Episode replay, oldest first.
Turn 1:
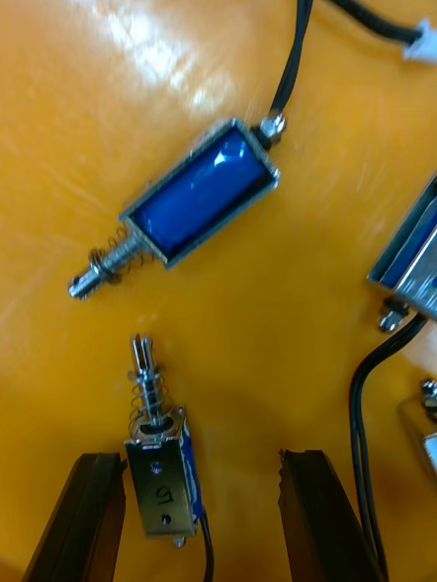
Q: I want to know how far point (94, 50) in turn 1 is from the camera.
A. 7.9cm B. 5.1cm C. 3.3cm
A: A. 7.9cm
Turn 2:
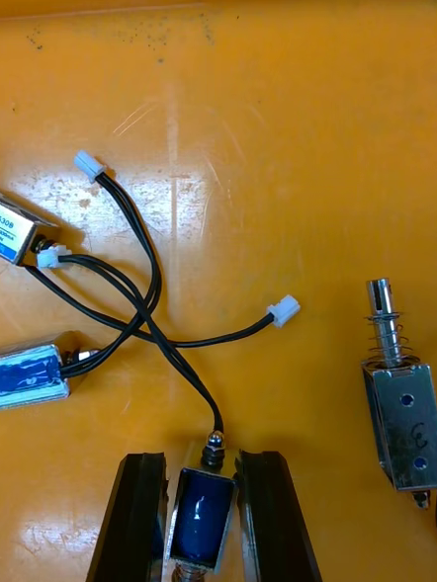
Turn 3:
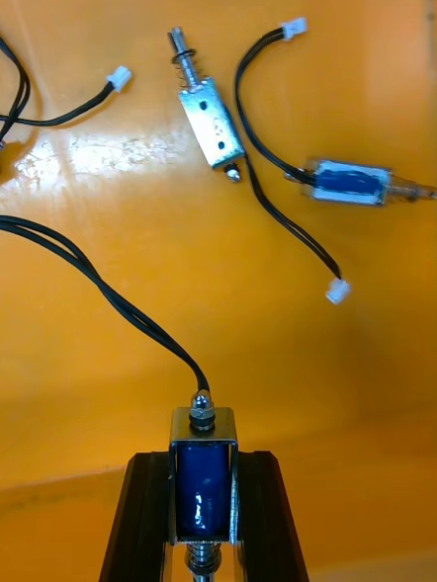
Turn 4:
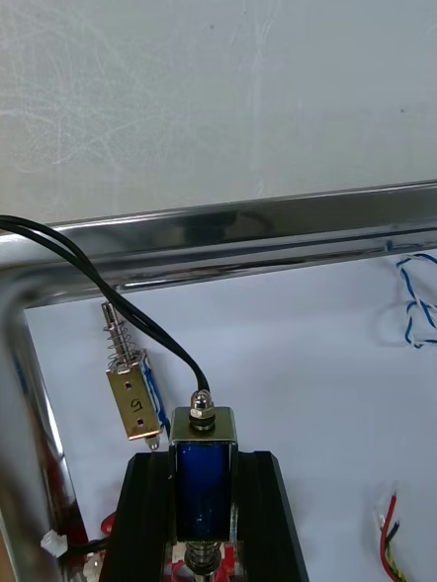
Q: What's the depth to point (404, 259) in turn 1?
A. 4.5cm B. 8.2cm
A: B. 8.2cm
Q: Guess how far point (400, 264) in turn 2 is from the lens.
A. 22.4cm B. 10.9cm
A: B. 10.9cm
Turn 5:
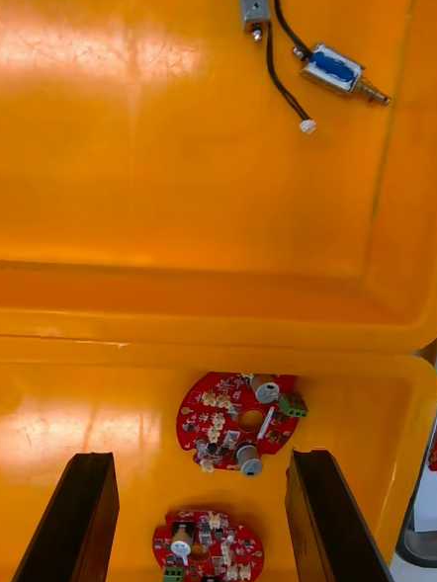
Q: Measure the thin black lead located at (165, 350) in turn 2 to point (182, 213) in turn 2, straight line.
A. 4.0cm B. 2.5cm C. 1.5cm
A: A. 4.0cm
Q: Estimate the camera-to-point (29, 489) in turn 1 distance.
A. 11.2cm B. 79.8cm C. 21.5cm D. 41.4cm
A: A. 11.2cm
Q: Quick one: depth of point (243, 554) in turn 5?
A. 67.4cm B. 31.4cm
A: B. 31.4cm
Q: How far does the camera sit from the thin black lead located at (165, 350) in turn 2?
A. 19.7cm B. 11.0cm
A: B. 11.0cm
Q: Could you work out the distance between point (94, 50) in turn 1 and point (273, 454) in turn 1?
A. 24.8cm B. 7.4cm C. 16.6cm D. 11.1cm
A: D. 11.1cm
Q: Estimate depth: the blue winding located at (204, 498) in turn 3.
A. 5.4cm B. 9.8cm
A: B. 9.8cm
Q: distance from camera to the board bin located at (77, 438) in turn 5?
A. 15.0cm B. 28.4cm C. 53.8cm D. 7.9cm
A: B. 28.4cm
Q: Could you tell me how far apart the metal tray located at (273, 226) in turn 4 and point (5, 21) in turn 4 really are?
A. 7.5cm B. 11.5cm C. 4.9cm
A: B. 11.5cm
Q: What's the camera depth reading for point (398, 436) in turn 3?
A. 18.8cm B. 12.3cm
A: A. 18.8cm
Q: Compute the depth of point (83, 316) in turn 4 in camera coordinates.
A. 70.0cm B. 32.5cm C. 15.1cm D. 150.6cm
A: C. 15.1cm
